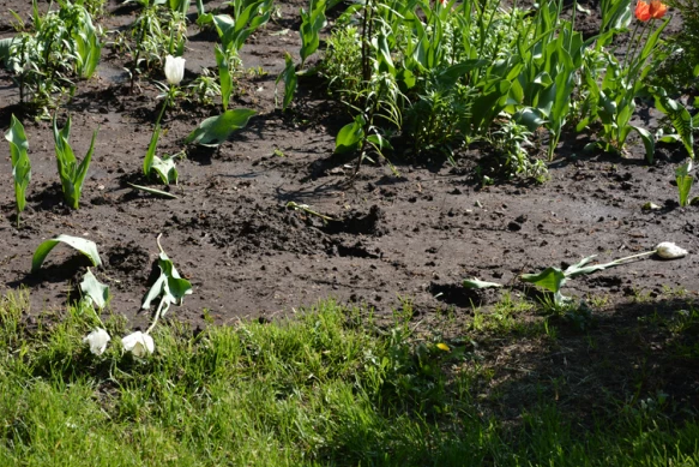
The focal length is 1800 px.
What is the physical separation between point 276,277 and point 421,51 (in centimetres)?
278

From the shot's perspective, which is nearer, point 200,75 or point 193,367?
point 193,367

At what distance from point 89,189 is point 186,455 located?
330 cm

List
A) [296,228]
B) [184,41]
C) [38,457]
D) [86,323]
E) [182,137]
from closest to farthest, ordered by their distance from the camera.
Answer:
[38,457], [86,323], [296,228], [182,137], [184,41]

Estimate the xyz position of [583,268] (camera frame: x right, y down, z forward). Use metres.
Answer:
(0.96, 0.14, 7.38)

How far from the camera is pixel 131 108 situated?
33.0 feet

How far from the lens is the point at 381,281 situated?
7403mm

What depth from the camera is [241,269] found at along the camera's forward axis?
24.7 feet

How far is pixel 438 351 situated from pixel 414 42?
13.2 feet

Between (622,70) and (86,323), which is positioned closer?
(86,323)

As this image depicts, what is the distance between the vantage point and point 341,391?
601 cm

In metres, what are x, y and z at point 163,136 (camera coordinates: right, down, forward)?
(-0.99, -0.52, 9.61)

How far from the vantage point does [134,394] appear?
592cm

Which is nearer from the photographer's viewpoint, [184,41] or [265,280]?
[265,280]

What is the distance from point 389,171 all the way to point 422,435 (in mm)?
3830

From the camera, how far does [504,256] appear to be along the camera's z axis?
7852mm

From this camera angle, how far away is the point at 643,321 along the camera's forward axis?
22.1 feet

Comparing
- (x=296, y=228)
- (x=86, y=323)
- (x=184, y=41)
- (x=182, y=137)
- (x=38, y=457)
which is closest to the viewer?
(x=38, y=457)

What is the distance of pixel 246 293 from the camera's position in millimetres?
7188

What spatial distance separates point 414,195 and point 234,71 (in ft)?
7.00

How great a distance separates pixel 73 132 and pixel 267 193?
1.35m

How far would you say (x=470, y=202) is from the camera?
29.0 feet

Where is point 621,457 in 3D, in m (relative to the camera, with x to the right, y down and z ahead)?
(0.81, 0.67, 5.37)
